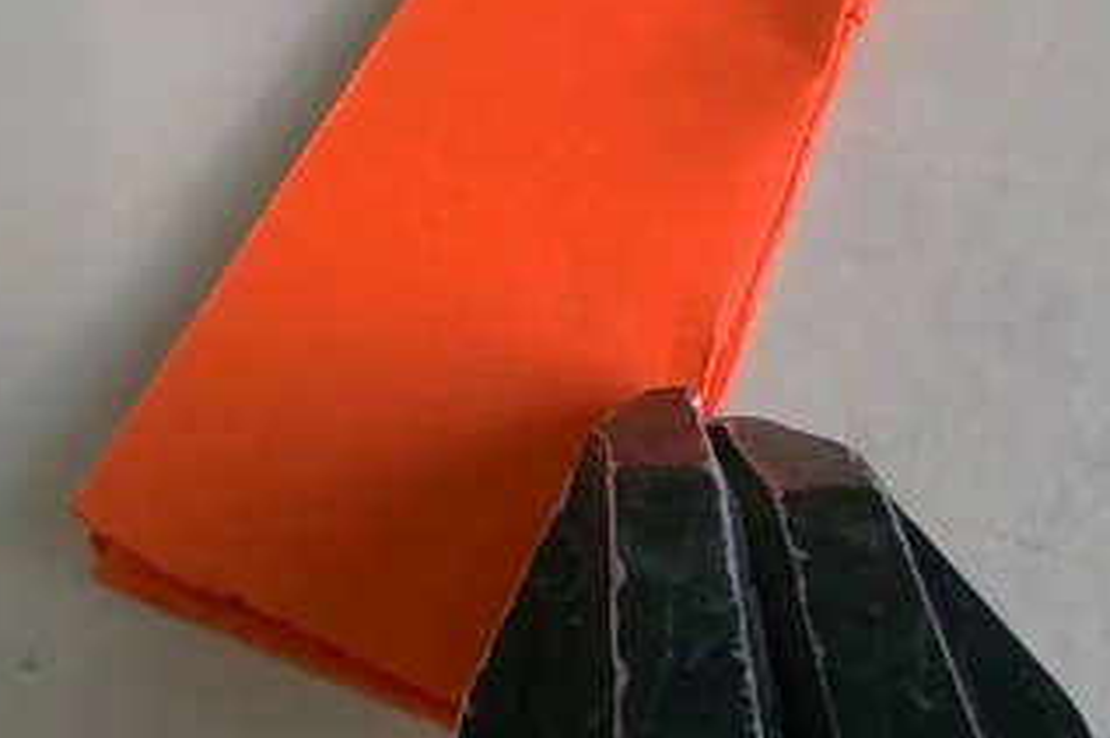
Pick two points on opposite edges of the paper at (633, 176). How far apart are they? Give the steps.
Physical size ≈ 3.6 cm
Endpoints: (392, 20), (768, 264)
Apparent size = √((768 - 392)² + (264 - 20)²) = 448 px
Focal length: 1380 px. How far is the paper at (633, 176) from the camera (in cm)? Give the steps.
Depth = focal length × physical size / apparent size = 1380 × 3.6 / 448 = 11.1 cm
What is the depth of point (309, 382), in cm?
10.0
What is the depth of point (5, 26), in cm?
10.5
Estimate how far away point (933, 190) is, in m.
0.113
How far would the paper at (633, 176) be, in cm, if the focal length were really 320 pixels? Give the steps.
Depth = focal length × physical size / apparent size = 320 × 3.6 / 448 = 2.6 cm
